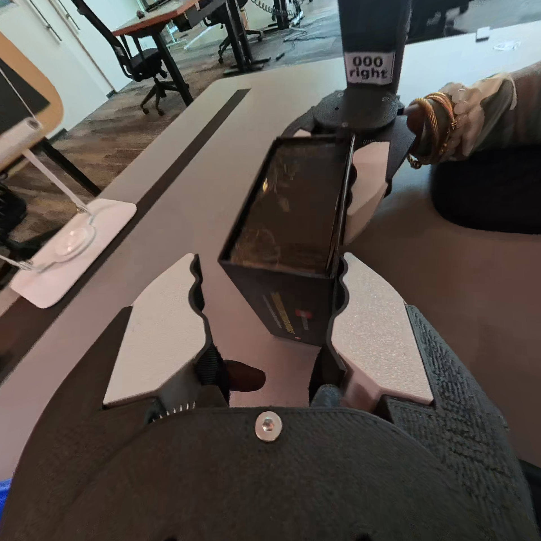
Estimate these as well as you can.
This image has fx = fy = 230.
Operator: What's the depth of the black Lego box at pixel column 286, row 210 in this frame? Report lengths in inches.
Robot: Depth: 5.1 inches.
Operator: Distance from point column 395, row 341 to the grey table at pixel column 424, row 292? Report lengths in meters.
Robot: It's about 0.175 meters.
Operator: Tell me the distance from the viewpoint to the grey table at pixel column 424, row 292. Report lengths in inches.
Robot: Approximately 8.4 inches.
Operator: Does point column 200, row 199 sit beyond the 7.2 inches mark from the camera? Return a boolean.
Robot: True
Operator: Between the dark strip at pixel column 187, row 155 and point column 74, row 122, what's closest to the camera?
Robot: I'd say the dark strip at pixel column 187, row 155.
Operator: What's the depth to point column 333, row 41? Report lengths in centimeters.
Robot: It's roughly 247.1 centimeters from the lens.
